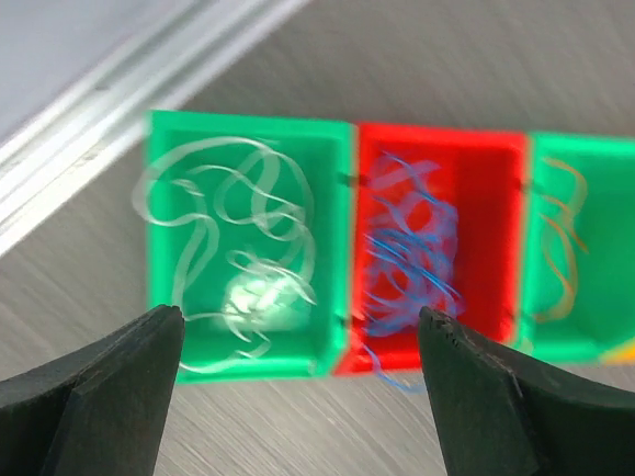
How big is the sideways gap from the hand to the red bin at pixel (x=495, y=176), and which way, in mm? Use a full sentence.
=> Lining my fingers up with the red bin at pixel (x=495, y=176) takes a sideways move of 136 mm right.
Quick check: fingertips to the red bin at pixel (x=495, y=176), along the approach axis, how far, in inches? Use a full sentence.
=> In the pointing direction, the distance still to close between the jaws and the red bin at pixel (x=495, y=176) is 6.2 in.
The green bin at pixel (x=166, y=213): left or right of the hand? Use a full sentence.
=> In this image, the green bin at pixel (x=166, y=213) sits on the gripper's left.
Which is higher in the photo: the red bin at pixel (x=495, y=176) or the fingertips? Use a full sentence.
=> In the photo, the red bin at pixel (x=495, y=176) appears higher than the fingertips.
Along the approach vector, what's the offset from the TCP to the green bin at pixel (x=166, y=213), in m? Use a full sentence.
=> The forward offset of the green bin at pixel (x=166, y=213) from the gripper's fingertips along the tool axis is 0.100 m.
